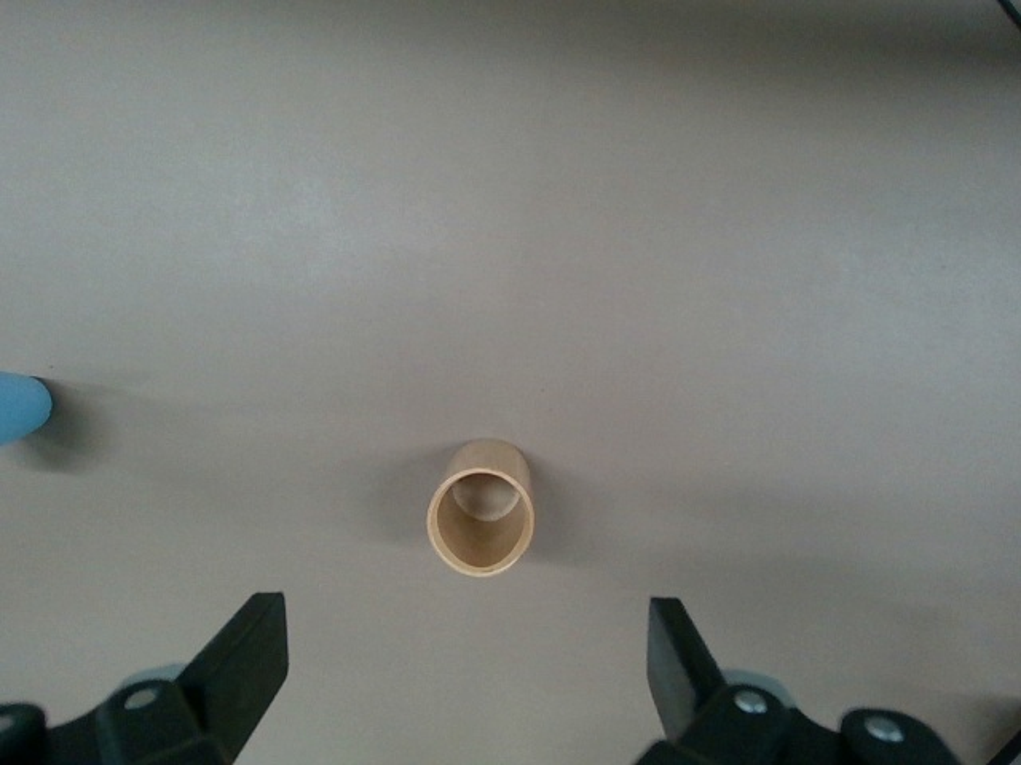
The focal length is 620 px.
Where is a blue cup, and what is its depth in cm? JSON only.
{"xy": [21, 405], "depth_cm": 54.4}
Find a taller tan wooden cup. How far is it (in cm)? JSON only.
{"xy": [477, 512], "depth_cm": 57.4}
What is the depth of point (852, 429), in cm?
56.5
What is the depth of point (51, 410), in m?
0.590
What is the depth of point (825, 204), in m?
0.544
